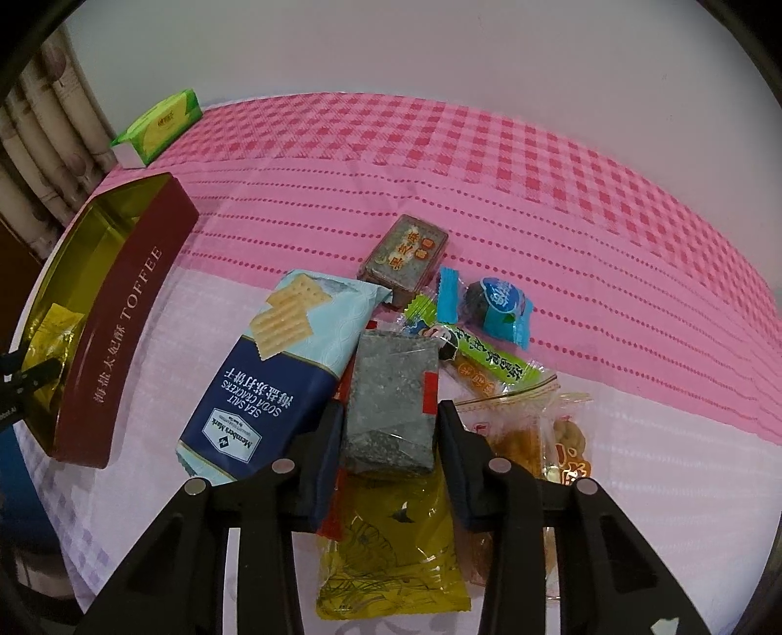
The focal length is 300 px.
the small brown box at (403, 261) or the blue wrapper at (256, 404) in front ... The blue wrapper.
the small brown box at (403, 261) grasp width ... 3.4 cm.
